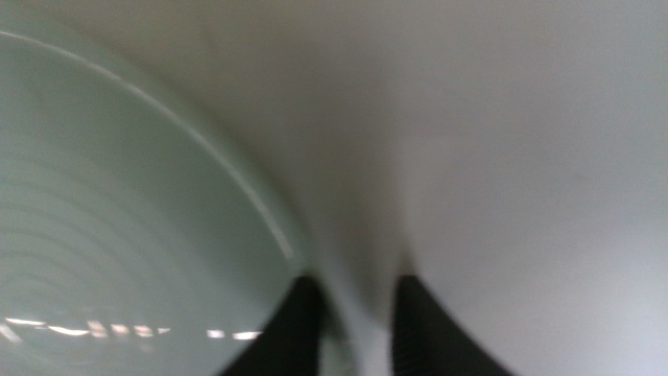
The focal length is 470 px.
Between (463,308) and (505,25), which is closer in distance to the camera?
(505,25)

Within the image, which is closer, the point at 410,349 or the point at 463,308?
the point at 410,349

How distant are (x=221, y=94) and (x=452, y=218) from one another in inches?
2.45

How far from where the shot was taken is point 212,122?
0.113 meters

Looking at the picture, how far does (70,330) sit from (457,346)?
0.339ft

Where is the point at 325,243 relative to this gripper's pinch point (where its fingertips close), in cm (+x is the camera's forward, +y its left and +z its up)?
(0.3, 0.9, 1.7)

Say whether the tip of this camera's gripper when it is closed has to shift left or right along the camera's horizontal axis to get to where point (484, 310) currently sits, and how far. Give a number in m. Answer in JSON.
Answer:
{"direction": "right", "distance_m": 0.031}

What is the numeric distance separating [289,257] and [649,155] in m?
0.084

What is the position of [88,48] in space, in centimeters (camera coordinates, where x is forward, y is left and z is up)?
(10.8, 5.6, 3.1)

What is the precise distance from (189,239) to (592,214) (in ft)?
0.313

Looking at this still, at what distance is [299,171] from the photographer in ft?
0.379

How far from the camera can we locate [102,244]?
119 millimetres

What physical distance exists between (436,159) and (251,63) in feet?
0.158

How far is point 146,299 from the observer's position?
0.405ft

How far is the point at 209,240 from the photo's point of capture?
0.387 ft

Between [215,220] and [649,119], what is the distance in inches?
3.92

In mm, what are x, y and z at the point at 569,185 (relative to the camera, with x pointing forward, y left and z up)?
(106, -53, 0)

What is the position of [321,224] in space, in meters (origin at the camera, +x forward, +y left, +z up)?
(0.120, 0.003, -0.009)

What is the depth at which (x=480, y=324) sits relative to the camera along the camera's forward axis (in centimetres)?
12.1

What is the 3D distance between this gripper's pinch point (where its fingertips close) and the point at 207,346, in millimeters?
43

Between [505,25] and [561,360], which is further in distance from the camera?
[561,360]

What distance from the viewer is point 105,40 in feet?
0.361

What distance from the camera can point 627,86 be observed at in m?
0.098

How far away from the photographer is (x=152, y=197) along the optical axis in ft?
0.379
